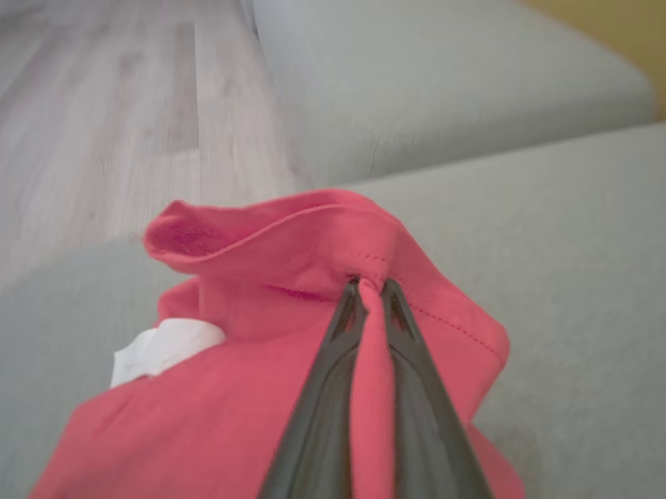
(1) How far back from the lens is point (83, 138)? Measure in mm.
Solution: Close to 1129 millimeters.
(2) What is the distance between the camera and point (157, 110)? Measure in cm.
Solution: Roughly 121.4 centimeters from the viewpoint.
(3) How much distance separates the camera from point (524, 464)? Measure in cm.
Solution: Close to 14.7 centimeters.
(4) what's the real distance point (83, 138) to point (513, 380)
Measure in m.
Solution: I'd say 1.354 meters.
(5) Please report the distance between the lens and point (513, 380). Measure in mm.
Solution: About 172 millimeters.
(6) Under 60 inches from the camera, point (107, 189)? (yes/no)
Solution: yes
